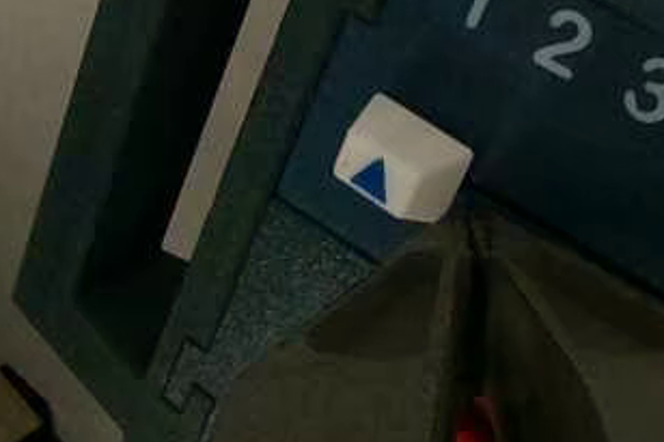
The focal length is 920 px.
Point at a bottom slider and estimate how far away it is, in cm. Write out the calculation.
Position in the image: (404, 158)
Edges: (347, 130), (454, 196)
Span in pixels = sqrt((454 - 347)^2 + (196 - 130)^2) = 126 px
Physical span ≈ 1.9 cm
Distance = focal length * physical span / span in pixels = 920 * 1.9 / 126 = 13.9 cm
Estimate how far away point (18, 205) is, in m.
0.315
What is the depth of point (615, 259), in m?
0.141
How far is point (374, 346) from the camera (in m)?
0.090
